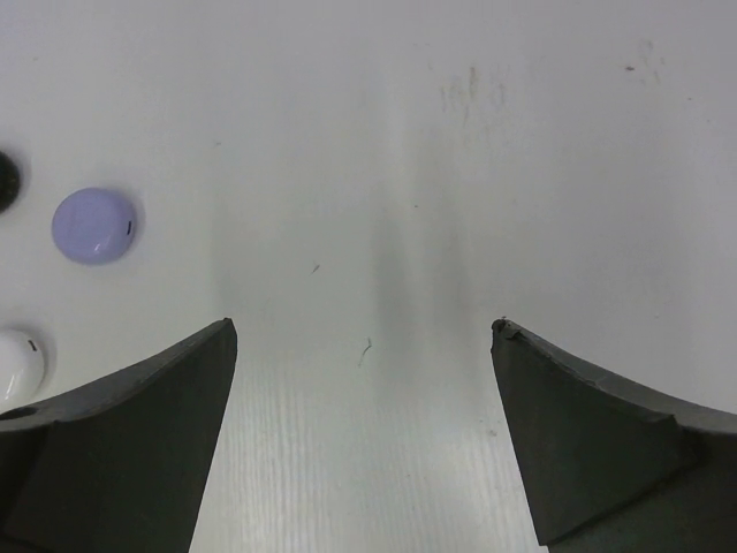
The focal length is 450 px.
Report the depth value at the lilac disc located at (93, 225).
27.0 cm
Side offset from my fingertips to the round black disc located at (8, 169)?
left by 23.6 cm
What forward distance along the approach axis separates the fingertips from the round black disc located at (8, 169)?
16.1 cm
Is the lilac disc located at (93, 225) right of the gripper or left of it?
left
